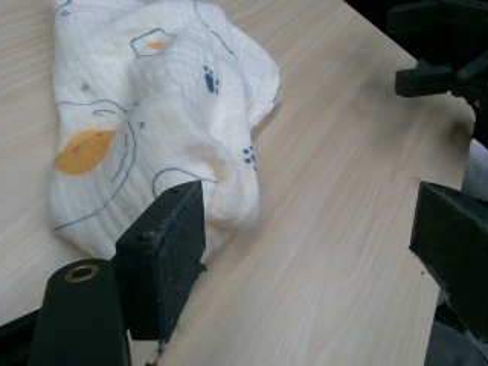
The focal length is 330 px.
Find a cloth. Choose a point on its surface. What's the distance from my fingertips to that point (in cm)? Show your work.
Where the fingertips would meet: at (308, 205), depth ≈ 11.4 cm
Cloth: at (156, 115), depth ≈ 15.9 cm
Forward = object depth − fingertip depth = 15.9 − 11.4 = 4.5 cm
Right of the fingertips ≈ -6.9 cm
Down from the fingertips ≈ -4.0 cm
Distance = √(forward² + right² + down²) = √(4.5² + (-6.9)² + (-4.0)²) = 9.2 cm
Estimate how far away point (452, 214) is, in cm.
8.3
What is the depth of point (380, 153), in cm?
28.9
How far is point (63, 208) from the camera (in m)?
0.16
